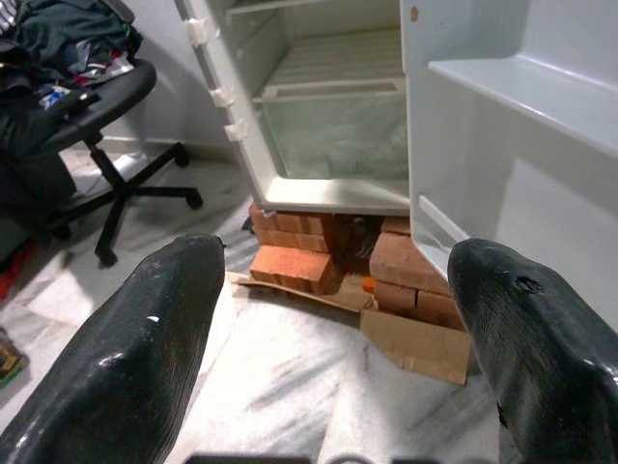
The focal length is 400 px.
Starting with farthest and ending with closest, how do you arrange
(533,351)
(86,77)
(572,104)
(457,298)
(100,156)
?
(100,156), (86,77), (572,104), (457,298), (533,351)

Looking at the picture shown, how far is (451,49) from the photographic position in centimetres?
45.5

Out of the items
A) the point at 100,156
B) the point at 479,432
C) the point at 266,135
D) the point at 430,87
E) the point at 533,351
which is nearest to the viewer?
the point at 533,351

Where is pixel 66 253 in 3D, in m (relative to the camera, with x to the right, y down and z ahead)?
(-0.868, 0.080, 1.362)

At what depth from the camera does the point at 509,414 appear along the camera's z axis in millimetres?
73

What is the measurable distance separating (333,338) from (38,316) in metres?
0.923

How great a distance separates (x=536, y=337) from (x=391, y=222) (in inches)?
32.30

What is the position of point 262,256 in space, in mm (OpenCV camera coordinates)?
(-137, 69, 1057)

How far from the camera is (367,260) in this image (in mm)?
1041

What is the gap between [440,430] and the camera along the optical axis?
2.455 feet

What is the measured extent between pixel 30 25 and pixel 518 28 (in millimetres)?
1170

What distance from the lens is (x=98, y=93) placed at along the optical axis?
1038 millimetres

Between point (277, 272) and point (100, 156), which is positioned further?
point (100, 156)

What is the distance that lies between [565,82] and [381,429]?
0.682m

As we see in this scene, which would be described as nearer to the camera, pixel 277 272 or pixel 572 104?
pixel 572 104

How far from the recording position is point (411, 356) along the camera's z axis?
2.743 feet

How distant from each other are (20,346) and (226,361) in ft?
2.138

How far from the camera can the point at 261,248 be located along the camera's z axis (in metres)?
1.078

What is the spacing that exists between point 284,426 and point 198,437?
0.188 meters

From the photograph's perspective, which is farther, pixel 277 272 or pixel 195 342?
pixel 277 272

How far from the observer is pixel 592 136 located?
305 millimetres

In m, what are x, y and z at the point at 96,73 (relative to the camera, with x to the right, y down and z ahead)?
(-0.597, -0.432, 1.065)

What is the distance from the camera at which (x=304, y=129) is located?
2.833 feet
